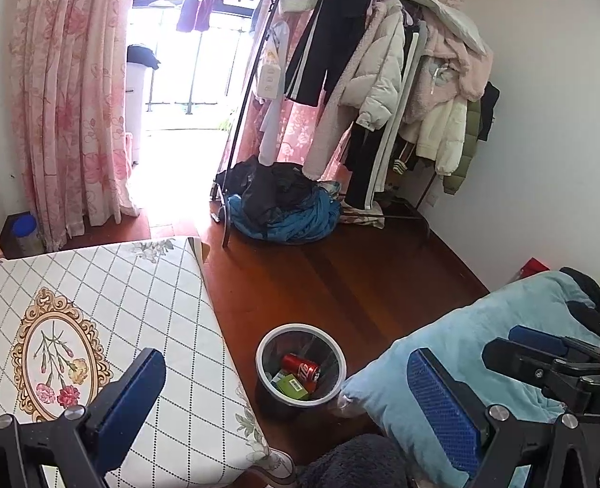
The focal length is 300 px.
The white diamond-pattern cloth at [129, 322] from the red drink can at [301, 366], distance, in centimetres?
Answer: They're about 51.8 cm apart.
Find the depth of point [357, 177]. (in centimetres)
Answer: About 144.7 cm.
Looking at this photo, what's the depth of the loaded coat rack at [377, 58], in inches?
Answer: Roughly 38.6 in.
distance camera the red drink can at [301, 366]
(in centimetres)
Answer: 81.9 cm or so.
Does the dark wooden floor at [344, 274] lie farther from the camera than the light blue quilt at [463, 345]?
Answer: Yes
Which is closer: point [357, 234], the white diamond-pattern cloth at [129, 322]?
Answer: The white diamond-pattern cloth at [129, 322] is closest.
